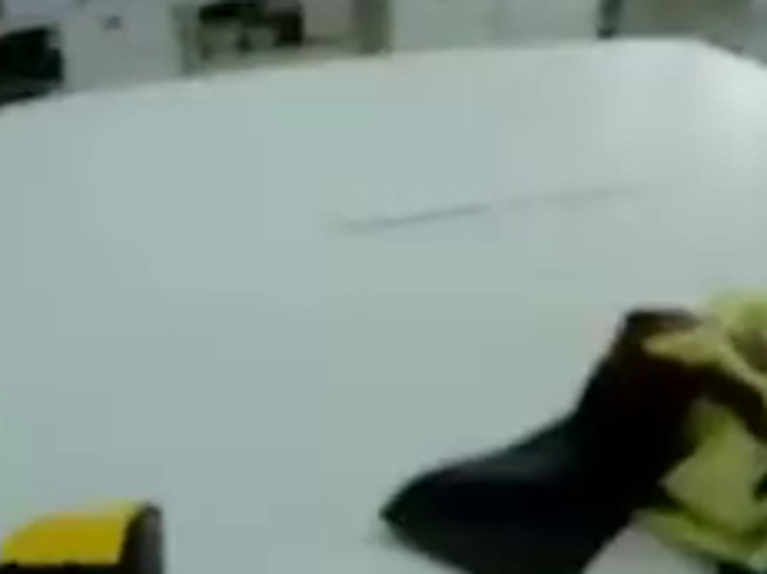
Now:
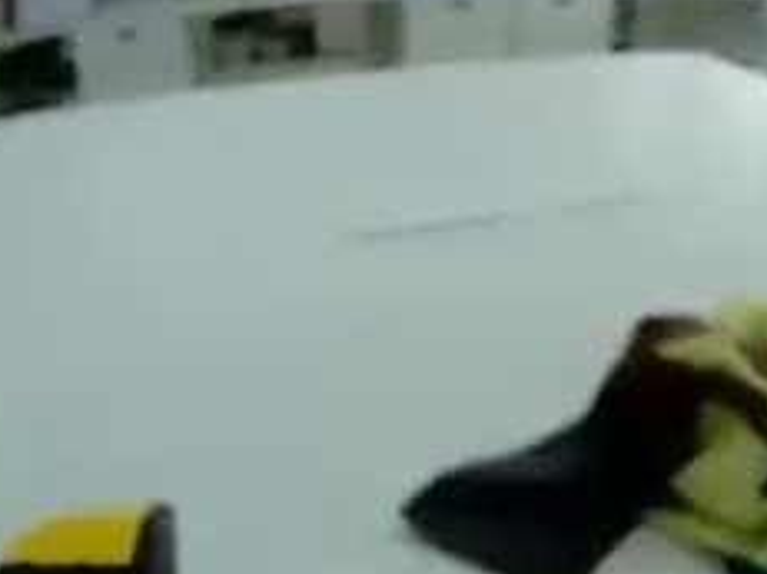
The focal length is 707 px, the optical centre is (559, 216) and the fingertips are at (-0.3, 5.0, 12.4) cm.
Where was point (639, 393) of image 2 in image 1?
[626, 389]
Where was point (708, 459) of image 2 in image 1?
[700, 458]
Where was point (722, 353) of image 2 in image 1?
[714, 348]
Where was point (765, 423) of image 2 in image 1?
[759, 420]
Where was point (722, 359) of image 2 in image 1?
[714, 355]
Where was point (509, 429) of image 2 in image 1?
[492, 427]
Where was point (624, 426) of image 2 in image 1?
[611, 423]
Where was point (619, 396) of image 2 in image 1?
[605, 392]
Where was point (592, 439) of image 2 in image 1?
[579, 437]
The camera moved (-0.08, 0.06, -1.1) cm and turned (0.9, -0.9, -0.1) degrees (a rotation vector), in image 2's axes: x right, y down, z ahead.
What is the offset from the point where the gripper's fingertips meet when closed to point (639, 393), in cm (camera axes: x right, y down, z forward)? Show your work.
Same point in image 1: (626, 389)
Lens distortion: small
With the camera's turn undone = (626, 389) rotated by (-0.9, 0.9, 0.1) degrees = (637, 401)
Shift in y = 401 - 393 = 8 px, too small to triangulate
Depth by eye ≈ 30.6 cm
Right of the camera ≈ 3.5 cm
Down from the camera ≈ 7.9 cm
From the fingertips = (right, down, depth) - fingertips = (3.5, 7.9, 30.6) - (-0.3, 5.0, 12.4) = (3.8, 2.9, 18.2) cm
Would the fingertips close on that exact spot? no
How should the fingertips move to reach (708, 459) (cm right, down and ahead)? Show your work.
Same point in image 1: (700, 458)
Lens distortion: too large to triangulate
Depth by eye ≈ 29.1 cm
Right of the camera ≈ 6.5 cm
Down from the camera ≈ 10.6 cm
From the fingertips = (right, down, depth) - fingertips = (6.5, 10.6, 29.1) - (-0.3, 5.0, 12.4) = (6.8, 5.6, 16.7) cm
Would the fingertips close on that exact spot? no
